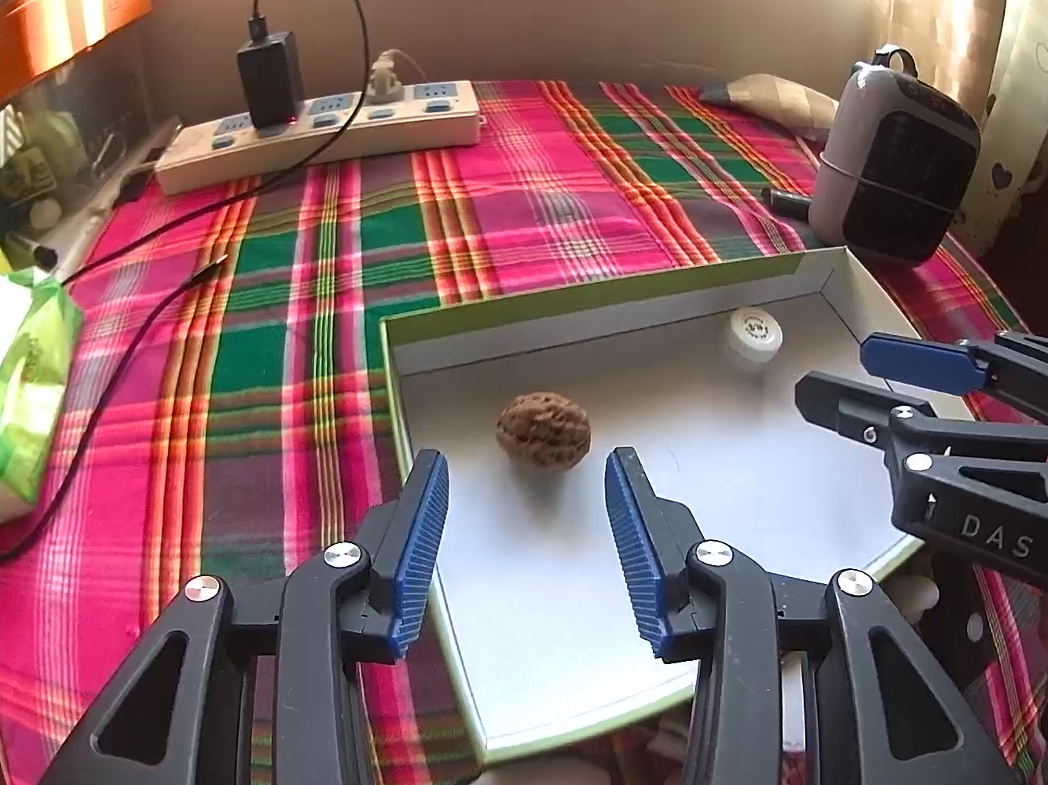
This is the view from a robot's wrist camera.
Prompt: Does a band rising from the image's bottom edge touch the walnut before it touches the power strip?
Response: yes

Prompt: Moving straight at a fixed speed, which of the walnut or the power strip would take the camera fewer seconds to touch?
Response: the walnut

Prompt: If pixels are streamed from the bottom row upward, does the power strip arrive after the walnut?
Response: yes

